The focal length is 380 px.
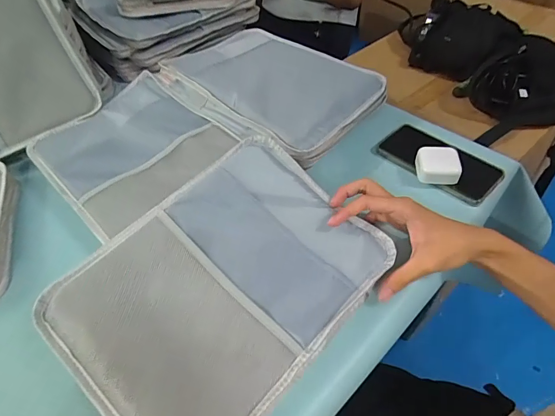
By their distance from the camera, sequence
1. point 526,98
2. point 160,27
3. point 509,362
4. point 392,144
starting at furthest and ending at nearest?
point 509,362 → point 160,27 → point 526,98 → point 392,144

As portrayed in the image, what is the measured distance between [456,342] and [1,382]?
109.8 cm

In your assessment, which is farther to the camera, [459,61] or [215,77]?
[459,61]

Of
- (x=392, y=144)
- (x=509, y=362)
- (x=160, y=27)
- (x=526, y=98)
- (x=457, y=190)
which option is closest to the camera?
(x=457, y=190)

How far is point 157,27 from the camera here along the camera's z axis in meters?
0.745

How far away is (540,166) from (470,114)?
20.2 centimetres

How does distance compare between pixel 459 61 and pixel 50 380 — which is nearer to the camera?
pixel 50 380

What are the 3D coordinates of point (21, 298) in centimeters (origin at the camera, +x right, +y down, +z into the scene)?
(-29.3, 10.4, 43.6)

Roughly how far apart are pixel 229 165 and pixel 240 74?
210 millimetres

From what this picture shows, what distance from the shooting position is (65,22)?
1.923 feet

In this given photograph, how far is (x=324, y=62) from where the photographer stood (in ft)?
2.057

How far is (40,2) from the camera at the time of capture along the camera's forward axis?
0.538 metres

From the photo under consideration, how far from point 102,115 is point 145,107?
0.069m

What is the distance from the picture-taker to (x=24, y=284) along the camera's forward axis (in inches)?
17.71

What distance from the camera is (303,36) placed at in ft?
3.676

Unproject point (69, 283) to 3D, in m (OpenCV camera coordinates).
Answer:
(-0.203, 0.073, 0.372)

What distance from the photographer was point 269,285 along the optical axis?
0.392 meters

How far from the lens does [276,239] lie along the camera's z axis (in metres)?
0.416

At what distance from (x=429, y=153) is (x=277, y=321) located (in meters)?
0.313

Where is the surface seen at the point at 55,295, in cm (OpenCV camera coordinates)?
(-21.3, 8.4, 36.6)

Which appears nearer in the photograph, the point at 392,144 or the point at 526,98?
the point at 392,144

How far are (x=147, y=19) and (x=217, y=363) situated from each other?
66.8 cm

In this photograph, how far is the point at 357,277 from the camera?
0.402 m
